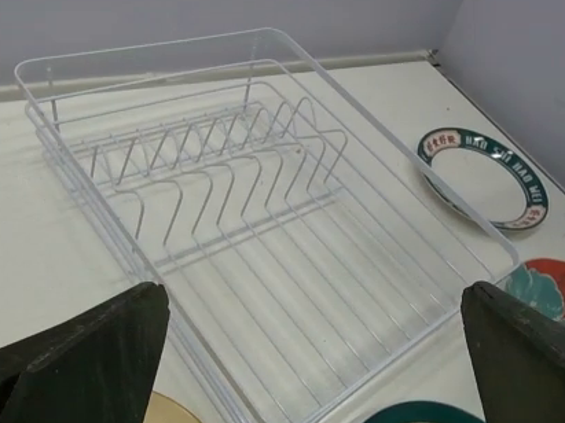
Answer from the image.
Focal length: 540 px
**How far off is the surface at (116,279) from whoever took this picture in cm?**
50.0 centimeters

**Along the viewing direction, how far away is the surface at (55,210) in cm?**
53.5 centimeters

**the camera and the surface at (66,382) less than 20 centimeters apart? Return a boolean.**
True

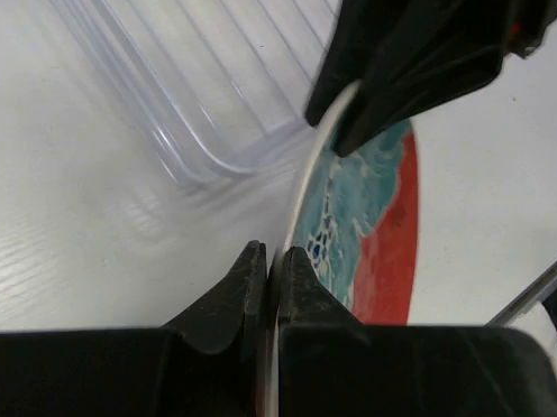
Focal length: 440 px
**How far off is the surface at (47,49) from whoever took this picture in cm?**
27.3 centimeters

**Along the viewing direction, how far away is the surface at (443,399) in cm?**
3.0 centimeters

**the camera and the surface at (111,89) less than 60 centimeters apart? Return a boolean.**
True

